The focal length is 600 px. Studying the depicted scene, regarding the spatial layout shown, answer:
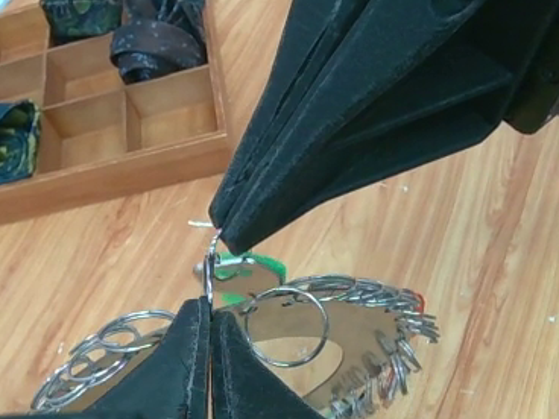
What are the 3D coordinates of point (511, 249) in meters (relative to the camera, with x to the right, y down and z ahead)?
(0.170, 0.031, 0.458)

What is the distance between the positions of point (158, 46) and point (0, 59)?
0.25 metres

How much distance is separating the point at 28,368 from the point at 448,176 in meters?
0.38

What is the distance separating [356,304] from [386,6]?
7.7 centimetres

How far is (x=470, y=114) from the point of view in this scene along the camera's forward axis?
0.17 metres

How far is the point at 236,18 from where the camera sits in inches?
25.72

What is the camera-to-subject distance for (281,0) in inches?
25.93

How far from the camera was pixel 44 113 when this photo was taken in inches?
21.61

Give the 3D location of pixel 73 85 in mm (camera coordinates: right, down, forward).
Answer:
(-220, -132, 621)

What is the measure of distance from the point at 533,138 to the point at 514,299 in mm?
148

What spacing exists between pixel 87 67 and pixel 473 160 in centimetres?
39.0

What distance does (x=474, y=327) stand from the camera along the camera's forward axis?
429mm

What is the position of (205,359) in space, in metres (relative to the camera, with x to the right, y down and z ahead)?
(-0.013, 0.027, 0.103)

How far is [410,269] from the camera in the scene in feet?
1.51

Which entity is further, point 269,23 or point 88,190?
point 269,23

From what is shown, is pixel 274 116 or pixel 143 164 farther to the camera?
pixel 143 164

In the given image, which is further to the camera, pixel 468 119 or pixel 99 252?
pixel 99 252

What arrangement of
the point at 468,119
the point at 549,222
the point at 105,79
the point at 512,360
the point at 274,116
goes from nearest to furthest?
the point at 274,116 < the point at 468,119 < the point at 512,360 < the point at 549,222 < the point at 105,79

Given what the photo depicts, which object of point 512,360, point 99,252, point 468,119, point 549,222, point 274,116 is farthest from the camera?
point 99,252

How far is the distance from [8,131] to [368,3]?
49.9 centimetres

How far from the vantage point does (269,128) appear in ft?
0.46

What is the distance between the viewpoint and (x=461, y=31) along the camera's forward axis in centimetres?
14.9

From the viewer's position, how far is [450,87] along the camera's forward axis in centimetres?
14.7
